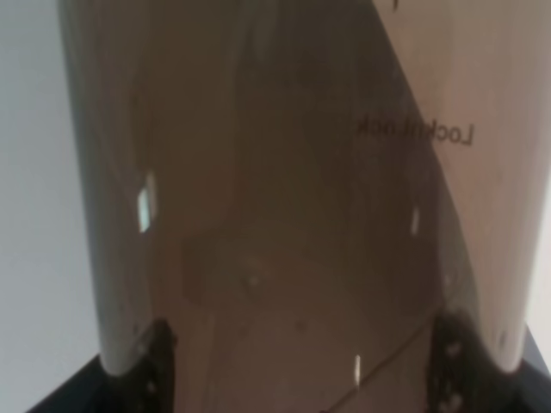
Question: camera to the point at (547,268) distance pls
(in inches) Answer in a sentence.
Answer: The camera is 11.3 in from the point at (547,268).

